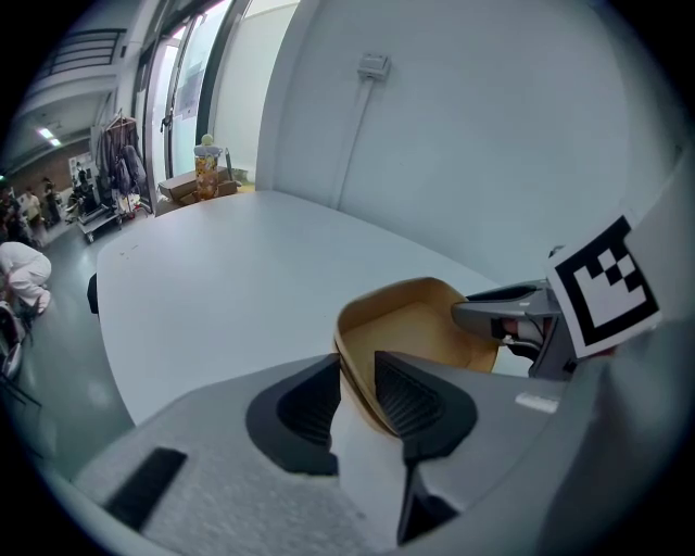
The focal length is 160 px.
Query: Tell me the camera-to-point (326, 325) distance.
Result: Around 19 cm.
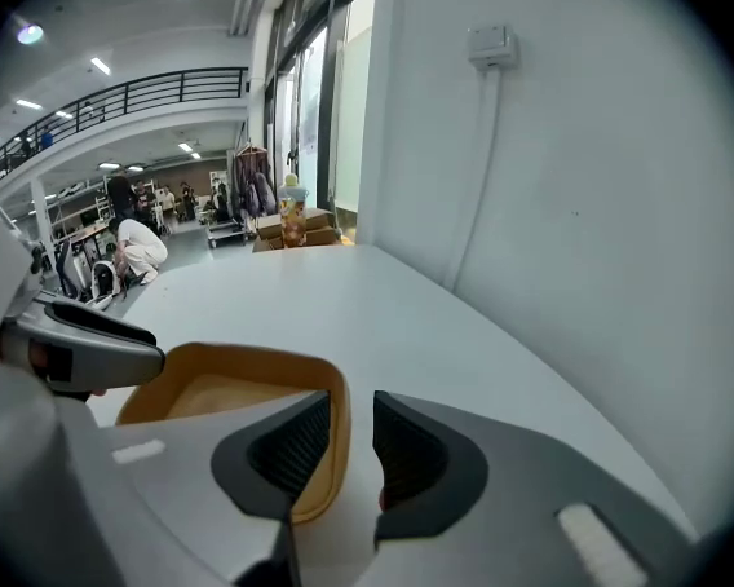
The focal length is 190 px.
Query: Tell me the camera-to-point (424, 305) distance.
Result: Around 33 cm.
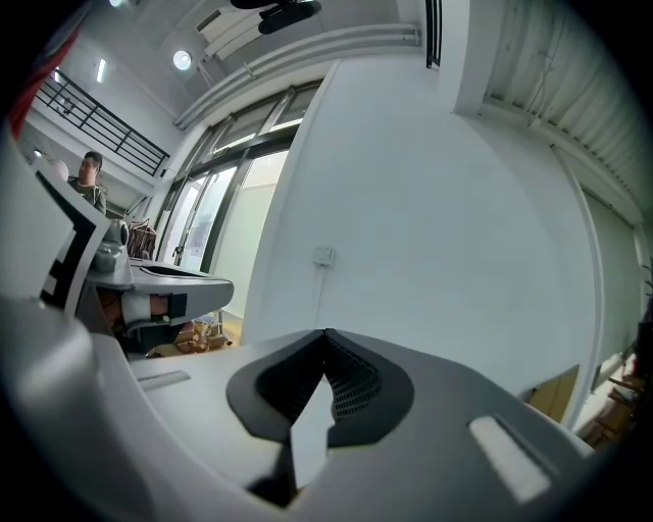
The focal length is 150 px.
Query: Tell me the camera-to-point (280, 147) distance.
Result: Around 145 cm.
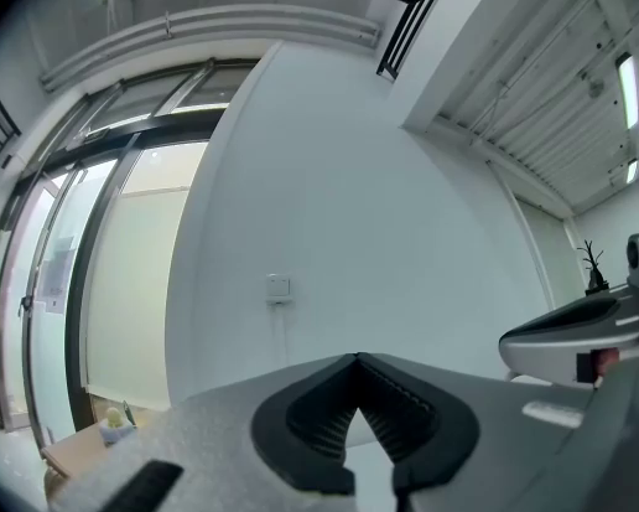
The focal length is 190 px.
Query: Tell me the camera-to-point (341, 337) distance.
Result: Around 57 cm.
